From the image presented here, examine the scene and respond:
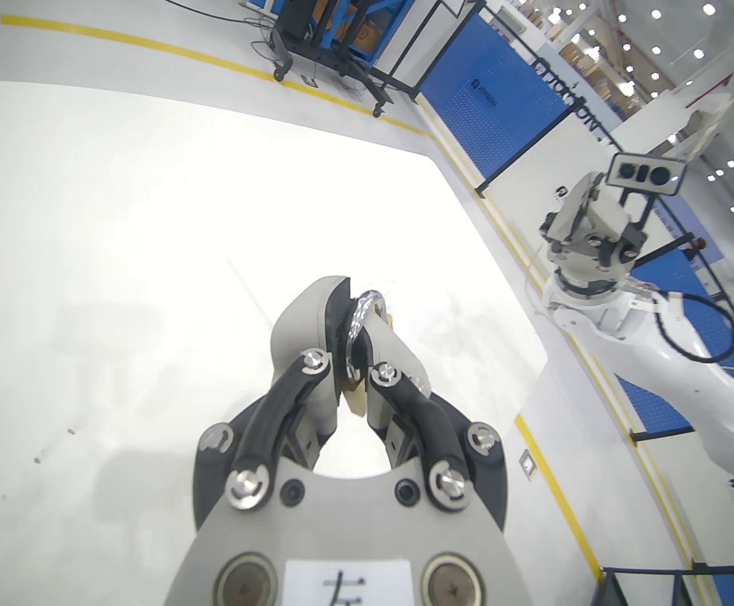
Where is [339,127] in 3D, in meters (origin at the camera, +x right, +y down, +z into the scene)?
(-0.123, -1.265, 1.939)

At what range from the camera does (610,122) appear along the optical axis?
269.3cm

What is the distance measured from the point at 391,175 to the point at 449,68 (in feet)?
11.22

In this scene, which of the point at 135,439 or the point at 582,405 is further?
the point at 582,405

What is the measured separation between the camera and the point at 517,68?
246.2 cm

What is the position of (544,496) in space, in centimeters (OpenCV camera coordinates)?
(98.5, 101.4, 135.4)

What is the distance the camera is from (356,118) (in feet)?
7.06

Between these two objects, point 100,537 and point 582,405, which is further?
point 582,405

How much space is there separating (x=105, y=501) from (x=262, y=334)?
0.522 ft

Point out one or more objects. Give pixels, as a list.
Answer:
- lock (357, 403)

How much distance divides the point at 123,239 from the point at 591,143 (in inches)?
129.38

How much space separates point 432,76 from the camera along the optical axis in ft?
9.91

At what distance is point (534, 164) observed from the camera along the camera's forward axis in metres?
2.58

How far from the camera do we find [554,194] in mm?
2514

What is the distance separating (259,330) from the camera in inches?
10.43

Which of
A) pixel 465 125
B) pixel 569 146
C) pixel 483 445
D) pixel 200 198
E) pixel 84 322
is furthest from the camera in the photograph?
pixel 465 125

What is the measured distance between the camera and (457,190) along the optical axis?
2692 millimetres

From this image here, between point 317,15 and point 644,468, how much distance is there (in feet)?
15.91
